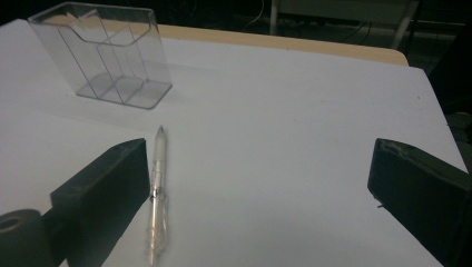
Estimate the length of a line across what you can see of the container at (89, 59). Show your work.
True span ≈ 13.6 cm
Opposite edges: (46, 49), (165, 60)
Apparent span = √((165 - 46)² + (60 - 49)²) = 120 px
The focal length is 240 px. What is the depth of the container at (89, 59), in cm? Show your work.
Depth = focal length · true span / apparent span = 240 · 13.6 / 120 = 27.2 cm
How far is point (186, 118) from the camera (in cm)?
29.0
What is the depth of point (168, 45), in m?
0.426
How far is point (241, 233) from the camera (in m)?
0.195
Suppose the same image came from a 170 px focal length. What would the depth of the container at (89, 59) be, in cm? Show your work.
Depth = focal length · true span / apparent span = 170 · 13.6 / 120 = 19.3 cm
